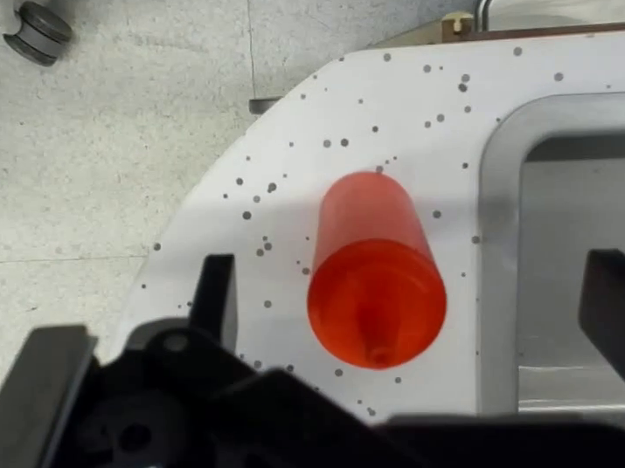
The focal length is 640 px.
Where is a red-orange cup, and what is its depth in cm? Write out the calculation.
Pixel: (375, 292)
Opposite edges: (314, 262), (441, 280)
Span in the image = √((441 − 314)² + (280 − 262)²) = 128 px
Actual span ≈ 3.1 cm
Depth = focal length × actual span / span in the image = 640 × 3.1 / 128 = 15.5 cm
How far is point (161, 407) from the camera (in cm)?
10.9
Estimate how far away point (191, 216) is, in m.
0.25
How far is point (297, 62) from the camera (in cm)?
78.1
